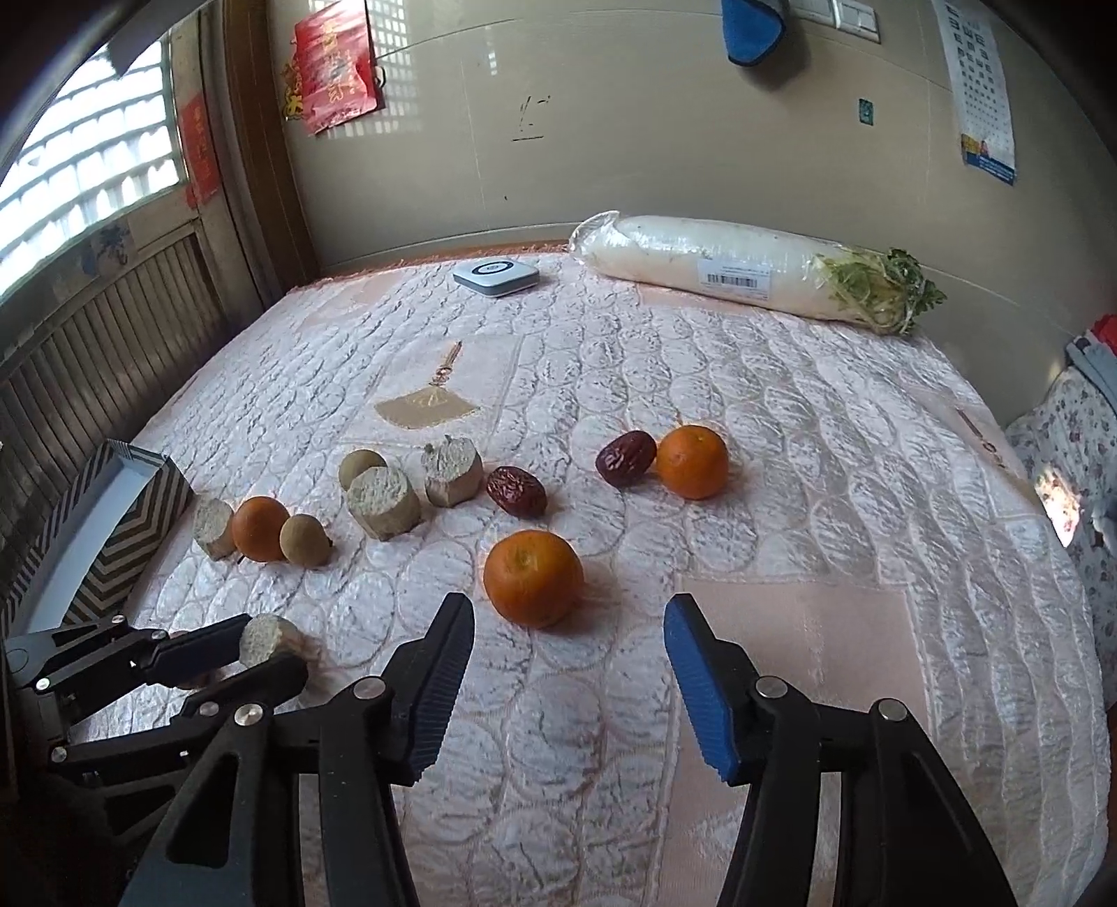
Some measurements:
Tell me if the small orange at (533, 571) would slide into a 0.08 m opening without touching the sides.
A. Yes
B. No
A. Yes
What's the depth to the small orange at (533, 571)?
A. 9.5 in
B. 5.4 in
B. 5.4 in
